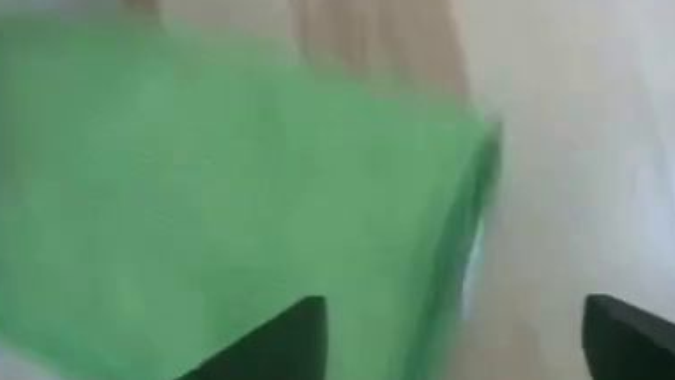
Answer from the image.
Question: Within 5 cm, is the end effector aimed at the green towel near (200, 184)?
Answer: No.

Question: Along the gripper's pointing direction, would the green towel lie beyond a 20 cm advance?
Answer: No.

